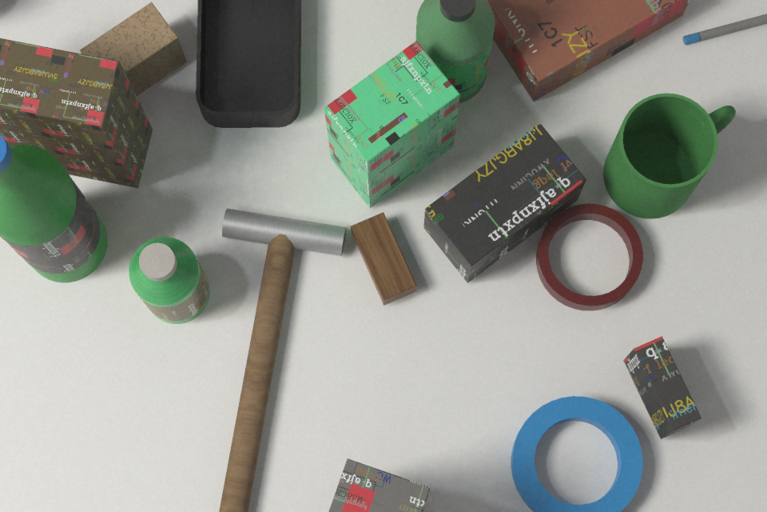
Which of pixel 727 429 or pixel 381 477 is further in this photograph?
pixel 727 429

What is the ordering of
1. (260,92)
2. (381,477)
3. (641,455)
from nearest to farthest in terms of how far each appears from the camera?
(381,477) < (641,455) < (260,92)

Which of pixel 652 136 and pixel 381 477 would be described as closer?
pixel 381 477

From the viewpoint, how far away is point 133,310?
1478 mm

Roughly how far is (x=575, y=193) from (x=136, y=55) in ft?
1.356

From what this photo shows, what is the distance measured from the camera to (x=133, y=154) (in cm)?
145.2

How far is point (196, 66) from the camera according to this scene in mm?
1489

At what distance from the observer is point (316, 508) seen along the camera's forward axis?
1.438 meters

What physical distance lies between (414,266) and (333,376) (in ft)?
0.411

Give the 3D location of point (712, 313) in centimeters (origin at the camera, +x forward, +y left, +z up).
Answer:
(147.4, -29.8, -5.2)

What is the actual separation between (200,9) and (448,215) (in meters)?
0.308

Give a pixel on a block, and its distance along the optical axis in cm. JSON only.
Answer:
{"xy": [383, 258], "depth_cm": 146.0}

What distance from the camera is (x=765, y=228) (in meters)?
1.491

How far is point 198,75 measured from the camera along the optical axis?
58.55 inches

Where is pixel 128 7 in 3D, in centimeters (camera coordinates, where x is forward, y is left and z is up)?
(154.3, 24.2, 23.6)

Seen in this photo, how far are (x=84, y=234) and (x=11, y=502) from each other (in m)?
0.253

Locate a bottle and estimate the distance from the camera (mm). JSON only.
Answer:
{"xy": [169, 280], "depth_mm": 1368}

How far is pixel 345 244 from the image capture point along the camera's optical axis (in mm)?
1491

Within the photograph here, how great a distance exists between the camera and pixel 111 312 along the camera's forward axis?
147.8 centimetres
